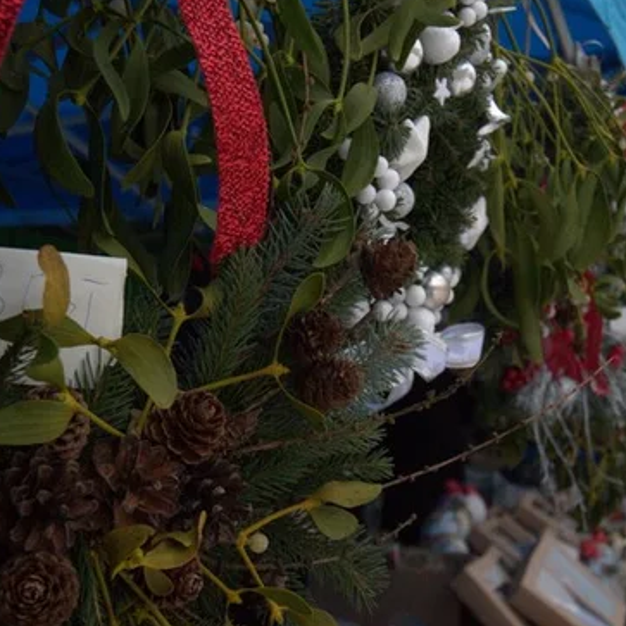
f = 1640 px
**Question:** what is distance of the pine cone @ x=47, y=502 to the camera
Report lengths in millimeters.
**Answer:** 649 millimeters from the camera.

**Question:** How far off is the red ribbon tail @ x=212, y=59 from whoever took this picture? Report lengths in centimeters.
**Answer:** Estimated at 69.3 centimeters.

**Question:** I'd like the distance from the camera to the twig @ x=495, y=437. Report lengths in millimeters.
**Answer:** The camera is 922 millimeters from the twig @ x=495, y=437.

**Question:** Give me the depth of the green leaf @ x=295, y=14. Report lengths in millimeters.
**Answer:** 716 millimeters or so.

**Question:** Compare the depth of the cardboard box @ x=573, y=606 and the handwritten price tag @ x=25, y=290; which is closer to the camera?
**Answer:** The handwritten price tag, I think.

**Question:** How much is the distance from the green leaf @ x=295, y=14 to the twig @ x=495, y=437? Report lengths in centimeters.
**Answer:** Best guess: 30.7 centimeters.

